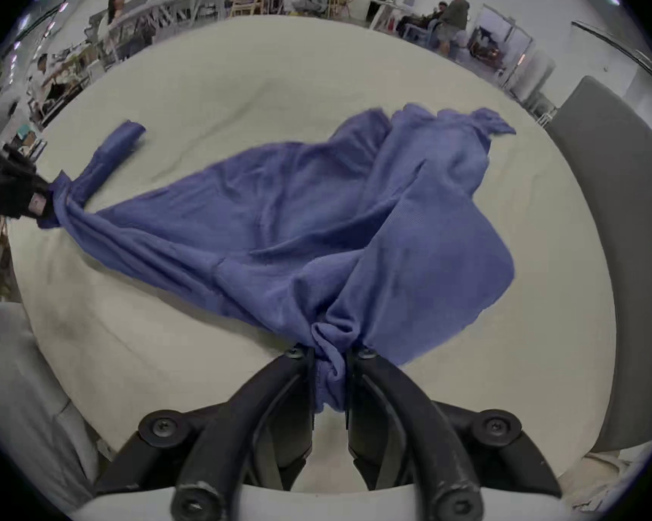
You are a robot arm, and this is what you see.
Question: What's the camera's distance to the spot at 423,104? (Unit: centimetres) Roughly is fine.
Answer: Roughly 29 cm

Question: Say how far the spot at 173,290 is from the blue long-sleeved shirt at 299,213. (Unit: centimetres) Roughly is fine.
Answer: Roughly 9 cm

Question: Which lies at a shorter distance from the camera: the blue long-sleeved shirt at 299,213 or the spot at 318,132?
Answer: The blue long-sleeved shirt at 299,213

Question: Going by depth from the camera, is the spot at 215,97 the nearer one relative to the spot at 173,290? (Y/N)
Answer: N

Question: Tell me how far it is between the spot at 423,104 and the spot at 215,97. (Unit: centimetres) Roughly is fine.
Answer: Roughly 34 cm

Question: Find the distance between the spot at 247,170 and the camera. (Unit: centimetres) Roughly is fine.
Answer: Roughly 13 cm

